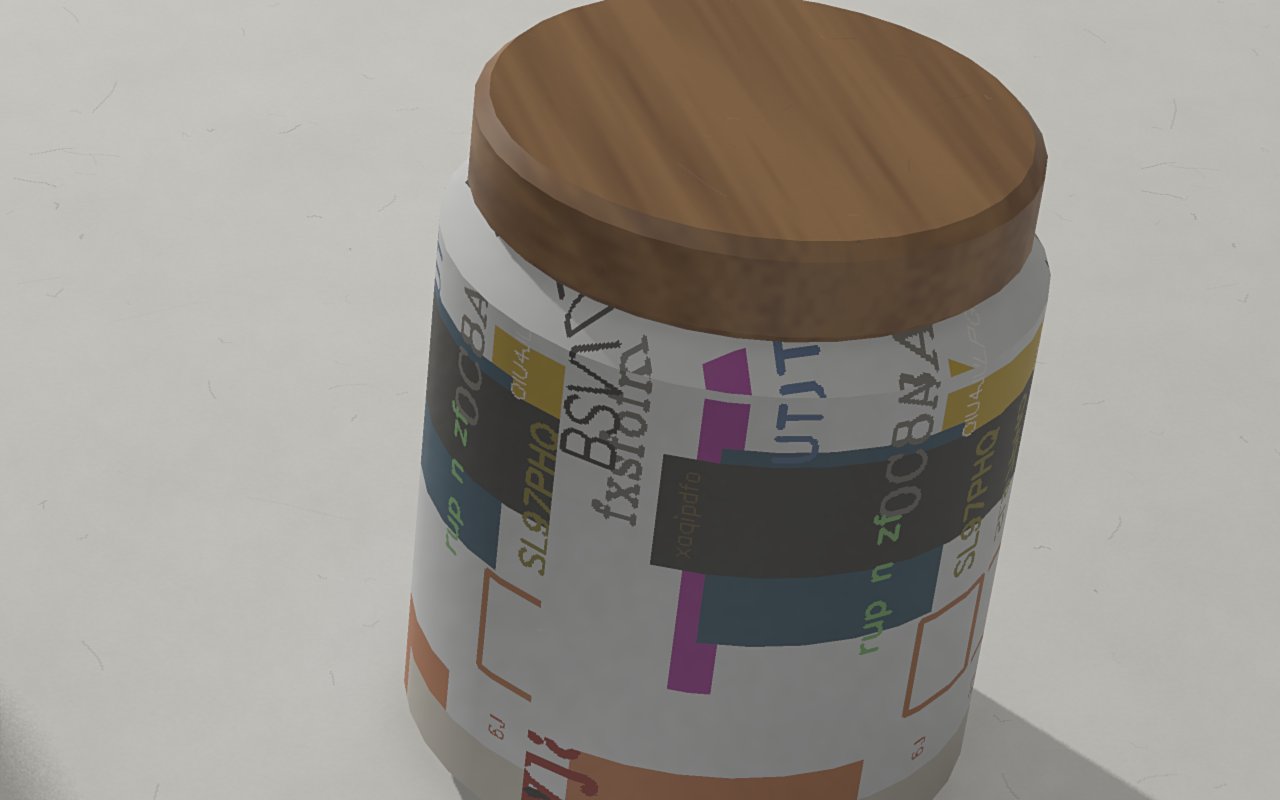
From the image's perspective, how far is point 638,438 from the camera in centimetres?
41.3

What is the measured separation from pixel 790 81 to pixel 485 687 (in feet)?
0.311

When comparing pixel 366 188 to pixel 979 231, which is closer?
pixel 979 231

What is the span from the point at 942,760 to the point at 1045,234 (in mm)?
194

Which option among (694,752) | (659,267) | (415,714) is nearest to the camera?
(659,267)

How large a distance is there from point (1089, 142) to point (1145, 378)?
9.7 centimetres

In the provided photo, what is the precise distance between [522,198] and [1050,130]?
0.927 ft

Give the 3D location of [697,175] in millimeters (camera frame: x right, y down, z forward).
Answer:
(7, -29, 413)

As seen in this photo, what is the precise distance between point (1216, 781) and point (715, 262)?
0.139 metres

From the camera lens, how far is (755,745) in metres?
0.436

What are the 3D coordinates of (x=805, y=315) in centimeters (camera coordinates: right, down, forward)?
(2.1, -1.1, 40.4)

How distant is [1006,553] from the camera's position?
53.5 cm

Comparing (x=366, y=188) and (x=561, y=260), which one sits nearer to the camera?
(x=561, y=260)

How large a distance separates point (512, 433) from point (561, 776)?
5.3cm

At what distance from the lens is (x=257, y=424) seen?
0.546 m

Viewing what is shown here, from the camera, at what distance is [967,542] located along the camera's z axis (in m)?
0.438

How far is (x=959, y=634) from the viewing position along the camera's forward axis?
44.9 centimetres

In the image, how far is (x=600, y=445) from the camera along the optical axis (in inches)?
16.35

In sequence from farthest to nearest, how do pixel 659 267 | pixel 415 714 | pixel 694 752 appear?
pixel 415 714 > pixel 694 752 > pixel 659 267

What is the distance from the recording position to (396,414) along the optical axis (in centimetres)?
55.3

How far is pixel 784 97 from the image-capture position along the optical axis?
435mm

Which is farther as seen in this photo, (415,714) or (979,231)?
(415,714)

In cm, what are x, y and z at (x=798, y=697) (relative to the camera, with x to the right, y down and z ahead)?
(2.2, 4.1, 43.3)
